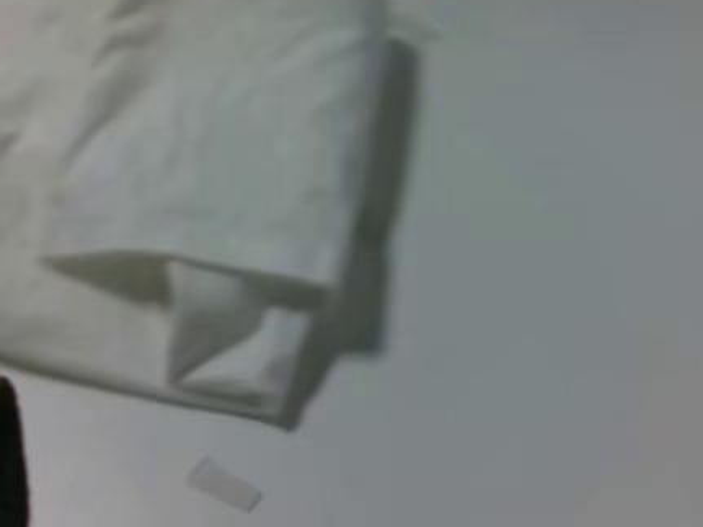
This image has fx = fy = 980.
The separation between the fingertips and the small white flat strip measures 252 millimeters.
